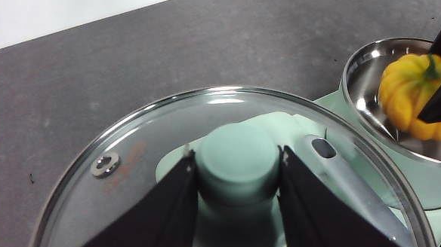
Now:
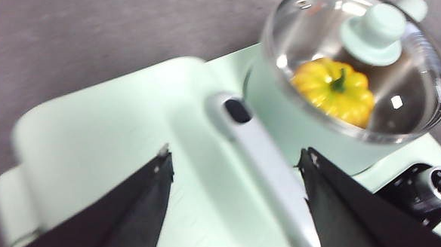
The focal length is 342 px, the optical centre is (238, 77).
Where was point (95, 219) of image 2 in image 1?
on the gripper
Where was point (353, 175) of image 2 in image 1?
out of view
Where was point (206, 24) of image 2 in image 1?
[289, 78]
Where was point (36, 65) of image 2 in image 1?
hidden
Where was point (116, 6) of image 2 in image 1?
[215, 70]
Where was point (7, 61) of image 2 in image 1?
hidden
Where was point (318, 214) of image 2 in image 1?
on the gripper
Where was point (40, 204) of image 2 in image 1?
hidden
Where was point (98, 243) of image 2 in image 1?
on the gripper
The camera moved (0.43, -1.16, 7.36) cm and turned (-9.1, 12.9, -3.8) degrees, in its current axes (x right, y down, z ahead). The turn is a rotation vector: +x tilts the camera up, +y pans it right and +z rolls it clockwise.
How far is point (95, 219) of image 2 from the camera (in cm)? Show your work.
Match in image 1: it moves with the camera, so can't triangulate
Estimated depth ≈ 7.9 cm
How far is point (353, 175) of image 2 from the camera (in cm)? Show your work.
Match in image 1: out of view, so can't triangulate
Estimated depth ≈ 32.0 cm
